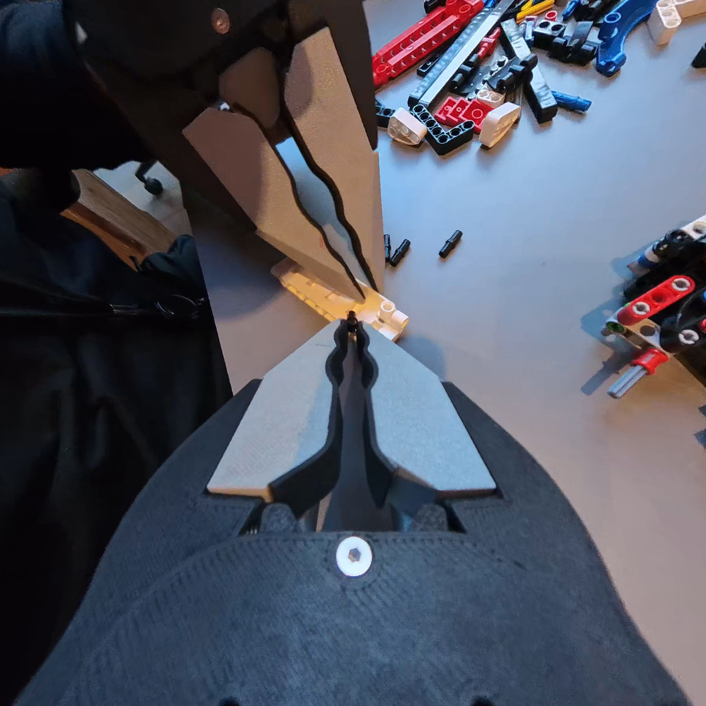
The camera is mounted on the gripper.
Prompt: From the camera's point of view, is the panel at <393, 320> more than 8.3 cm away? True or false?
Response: true

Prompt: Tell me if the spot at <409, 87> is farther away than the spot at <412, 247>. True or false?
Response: true

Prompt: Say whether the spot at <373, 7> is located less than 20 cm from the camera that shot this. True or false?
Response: false

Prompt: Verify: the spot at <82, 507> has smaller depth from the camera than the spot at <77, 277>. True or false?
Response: true

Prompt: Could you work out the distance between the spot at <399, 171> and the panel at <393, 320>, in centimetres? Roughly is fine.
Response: 10 cm

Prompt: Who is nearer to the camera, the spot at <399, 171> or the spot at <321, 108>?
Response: the spot at <321, 108>

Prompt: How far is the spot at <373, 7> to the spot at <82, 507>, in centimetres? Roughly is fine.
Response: 40 cm

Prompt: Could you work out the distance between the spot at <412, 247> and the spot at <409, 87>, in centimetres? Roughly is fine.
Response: 13 cm

